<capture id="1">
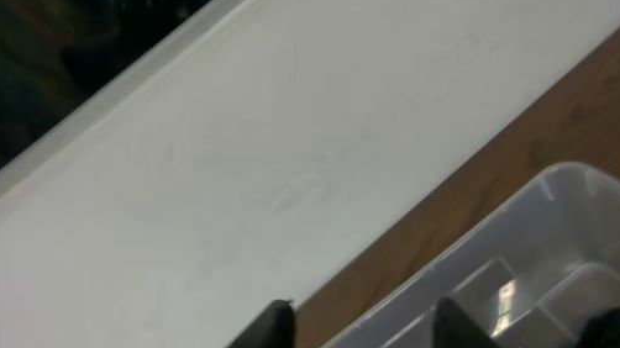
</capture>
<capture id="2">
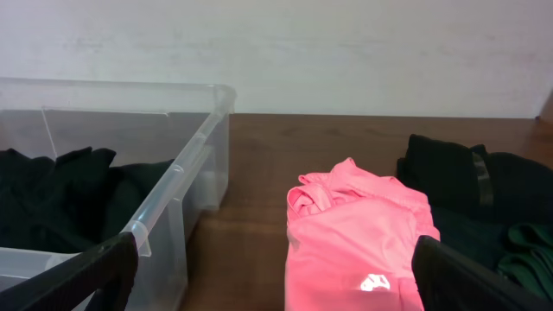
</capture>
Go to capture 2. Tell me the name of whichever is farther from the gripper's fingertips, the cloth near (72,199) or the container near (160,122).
The container.
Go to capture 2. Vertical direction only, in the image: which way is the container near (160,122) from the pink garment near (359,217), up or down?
Up.
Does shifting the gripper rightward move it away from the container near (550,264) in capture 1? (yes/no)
No.
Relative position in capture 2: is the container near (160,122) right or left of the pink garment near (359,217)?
Left.
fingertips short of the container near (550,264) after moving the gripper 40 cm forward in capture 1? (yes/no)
No.
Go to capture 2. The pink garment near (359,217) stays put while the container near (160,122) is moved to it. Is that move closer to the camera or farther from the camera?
Closer.
